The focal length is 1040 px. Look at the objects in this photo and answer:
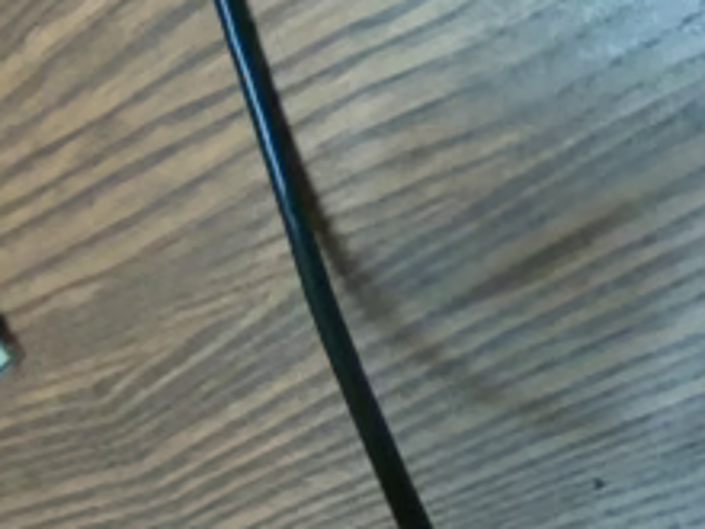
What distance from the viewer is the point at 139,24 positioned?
0.663ft

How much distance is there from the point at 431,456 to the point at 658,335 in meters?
0.049

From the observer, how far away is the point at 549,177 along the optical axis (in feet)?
0.578

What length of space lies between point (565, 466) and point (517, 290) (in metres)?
0.032

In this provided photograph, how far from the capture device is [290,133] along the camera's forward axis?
19.5 centimetres

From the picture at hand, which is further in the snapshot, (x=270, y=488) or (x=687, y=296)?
(x=270, y=488)

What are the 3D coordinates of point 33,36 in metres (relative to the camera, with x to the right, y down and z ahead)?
(-0.068, -0.049, 0.214)

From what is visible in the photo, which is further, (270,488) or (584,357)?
(270,488)

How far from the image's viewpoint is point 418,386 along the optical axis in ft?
0.646

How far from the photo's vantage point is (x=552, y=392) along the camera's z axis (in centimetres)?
18.6

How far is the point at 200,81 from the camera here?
0.655ft

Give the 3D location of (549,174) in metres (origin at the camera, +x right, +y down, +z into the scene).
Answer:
(0.032, -0.015, 0.176)

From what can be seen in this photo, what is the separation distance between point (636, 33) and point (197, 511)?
0.442 ft

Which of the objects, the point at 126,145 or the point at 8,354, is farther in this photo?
the point at 8,354

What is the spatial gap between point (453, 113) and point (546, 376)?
1.89 inches

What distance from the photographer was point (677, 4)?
0.161 meters

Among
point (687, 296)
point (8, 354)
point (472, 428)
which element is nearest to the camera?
point (687, 296)

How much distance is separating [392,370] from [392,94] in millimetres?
52

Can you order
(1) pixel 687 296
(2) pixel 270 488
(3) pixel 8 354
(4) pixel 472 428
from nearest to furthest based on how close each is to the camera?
1. (1) pixel 687 296
2. (4) pixel 472 428
3. (2) pixel 270 488
4. (3) pixel 8 354

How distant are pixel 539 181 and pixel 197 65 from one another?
0.228 ft

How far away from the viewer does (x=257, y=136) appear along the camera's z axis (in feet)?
0.640

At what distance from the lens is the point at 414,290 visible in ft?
0.630

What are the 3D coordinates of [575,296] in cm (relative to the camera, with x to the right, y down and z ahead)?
(3.7, 0.5, 18.0)
